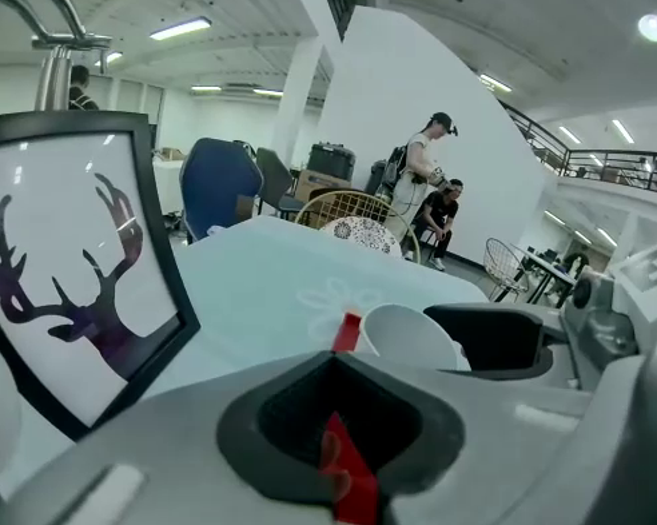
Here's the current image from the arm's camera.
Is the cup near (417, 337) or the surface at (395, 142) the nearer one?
cup near (417, 337)

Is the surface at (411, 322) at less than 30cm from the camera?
yes

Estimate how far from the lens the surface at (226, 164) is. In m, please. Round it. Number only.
0.87

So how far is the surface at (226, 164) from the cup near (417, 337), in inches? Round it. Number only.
42

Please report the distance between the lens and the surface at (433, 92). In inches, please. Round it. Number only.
84

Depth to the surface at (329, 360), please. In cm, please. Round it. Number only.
10

